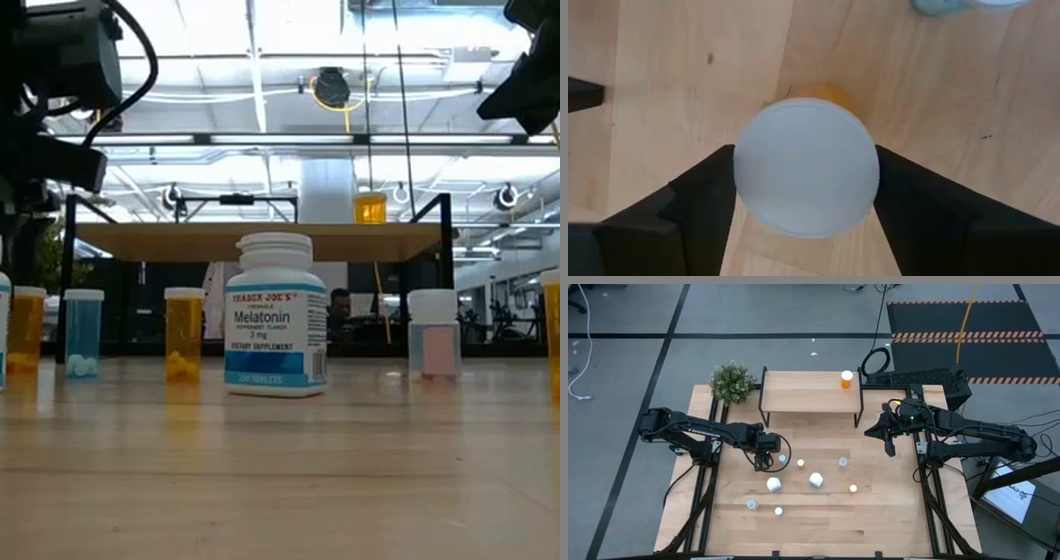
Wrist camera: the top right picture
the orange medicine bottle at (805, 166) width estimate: 1.7 in
